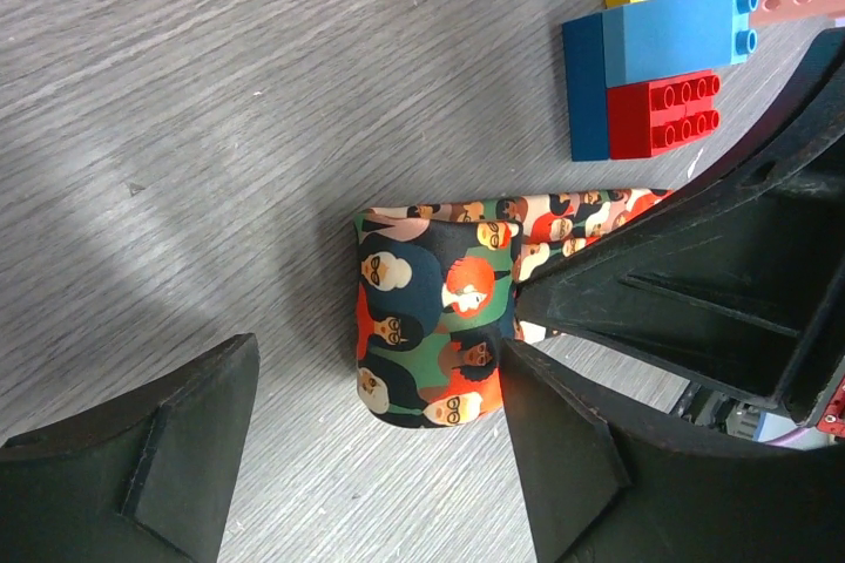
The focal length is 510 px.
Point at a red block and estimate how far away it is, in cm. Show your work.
Pixel: (663, 114)
Edge pixels: (658, 80), (671, 149)
Apparent size = sqrt((671 - 658)^2 + (149 - 80)^2) = 70 px
Physical size ≈ 3.0 cm
Distance from the camera = focal length * physical size / apparent size = 510 * 3.0 / 70 = 21.9 cm
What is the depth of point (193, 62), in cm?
14.0
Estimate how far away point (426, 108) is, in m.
0.191
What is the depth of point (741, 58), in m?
0.214
